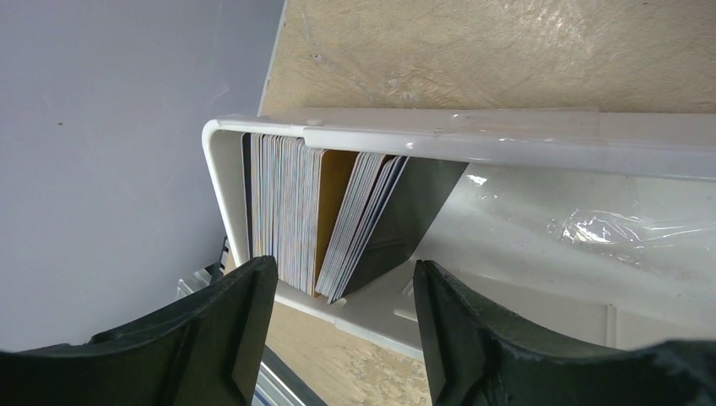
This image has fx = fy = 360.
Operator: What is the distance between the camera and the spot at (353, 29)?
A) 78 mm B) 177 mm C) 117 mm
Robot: B)
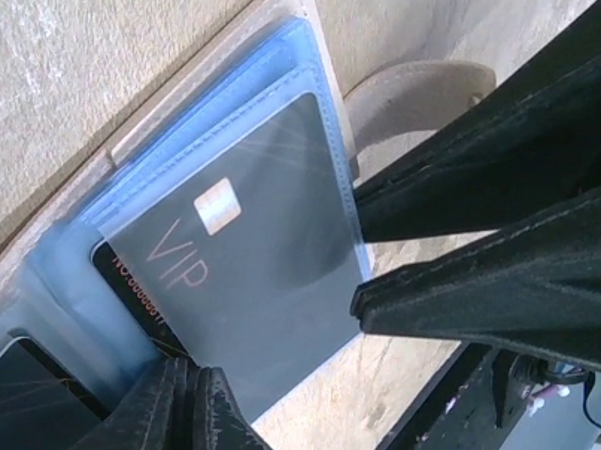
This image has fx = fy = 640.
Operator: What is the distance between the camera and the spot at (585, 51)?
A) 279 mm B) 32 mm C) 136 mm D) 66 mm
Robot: C)
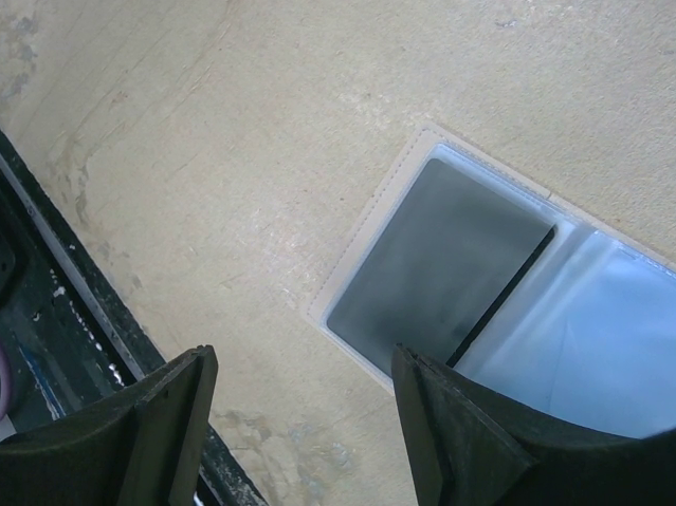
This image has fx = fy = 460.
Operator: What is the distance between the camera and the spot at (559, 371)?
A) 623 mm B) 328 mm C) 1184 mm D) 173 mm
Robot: D)
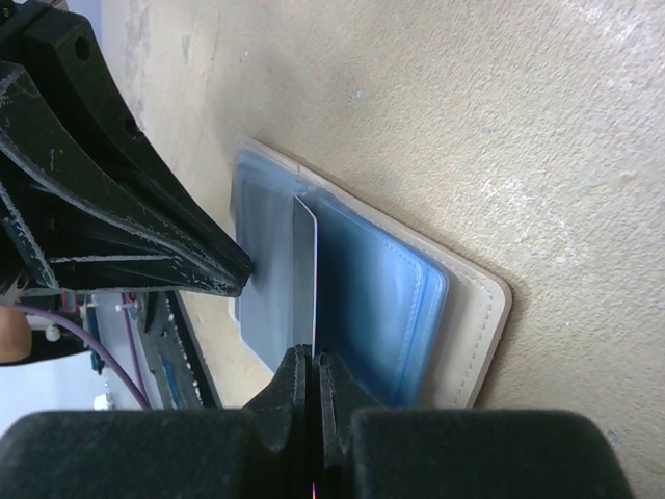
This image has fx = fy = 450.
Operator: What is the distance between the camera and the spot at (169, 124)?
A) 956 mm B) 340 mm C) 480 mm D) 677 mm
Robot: B)
